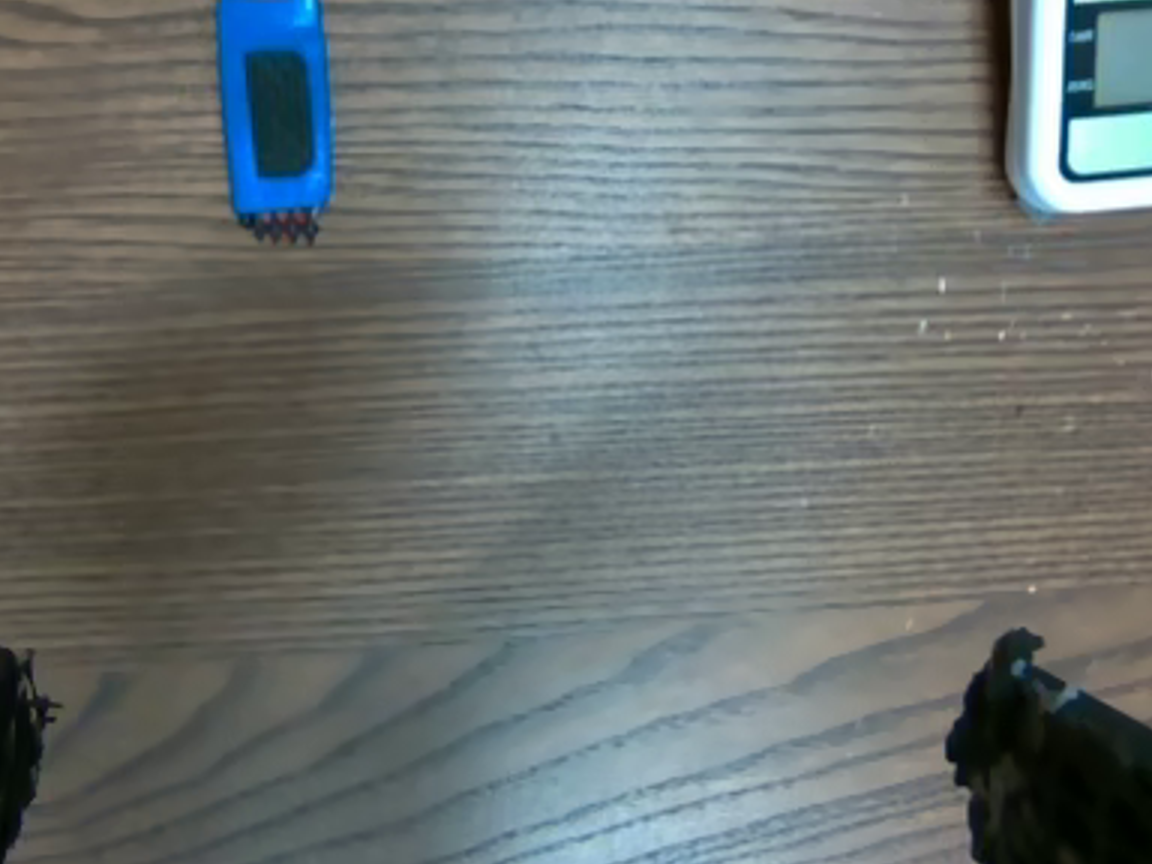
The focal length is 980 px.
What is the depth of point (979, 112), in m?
0.230
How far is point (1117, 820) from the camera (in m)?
0.075
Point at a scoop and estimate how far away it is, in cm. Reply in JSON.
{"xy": [277, 40], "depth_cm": 20.1}
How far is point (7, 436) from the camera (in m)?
0.221
